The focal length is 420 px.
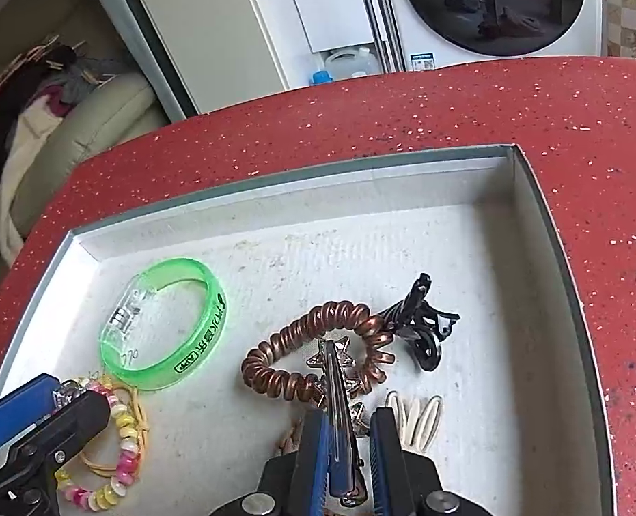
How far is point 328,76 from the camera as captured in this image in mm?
1148

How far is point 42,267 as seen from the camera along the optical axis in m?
0.33

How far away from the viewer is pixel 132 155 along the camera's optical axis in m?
0.41

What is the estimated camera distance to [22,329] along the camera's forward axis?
0.708ft

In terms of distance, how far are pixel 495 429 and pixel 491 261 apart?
0.262 feet

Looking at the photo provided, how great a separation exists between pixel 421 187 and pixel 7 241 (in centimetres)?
107.0

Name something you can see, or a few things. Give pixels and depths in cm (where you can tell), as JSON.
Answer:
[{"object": "coil hair tie", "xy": [301, 383]}, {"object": "tray", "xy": [528, 288], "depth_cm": 16.5}, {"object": "beaded bracelet", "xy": [111, 459]}]

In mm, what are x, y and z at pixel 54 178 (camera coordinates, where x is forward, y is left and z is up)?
(800, 588, 197)

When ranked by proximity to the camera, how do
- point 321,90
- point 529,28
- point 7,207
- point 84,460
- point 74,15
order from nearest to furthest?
1. point 84,460
2. point 321,90
3. point 7,207
4. point 529,28
5. point 74,15

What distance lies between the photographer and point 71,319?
253mm

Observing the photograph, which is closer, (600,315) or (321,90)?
(600,315)

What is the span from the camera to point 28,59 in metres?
0.90

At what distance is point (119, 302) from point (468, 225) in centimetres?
19.0

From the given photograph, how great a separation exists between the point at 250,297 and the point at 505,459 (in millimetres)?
140

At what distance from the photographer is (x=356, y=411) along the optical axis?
145 mm

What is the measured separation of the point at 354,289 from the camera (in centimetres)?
19.4

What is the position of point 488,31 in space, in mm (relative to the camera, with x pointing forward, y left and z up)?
(979, -453, 648)
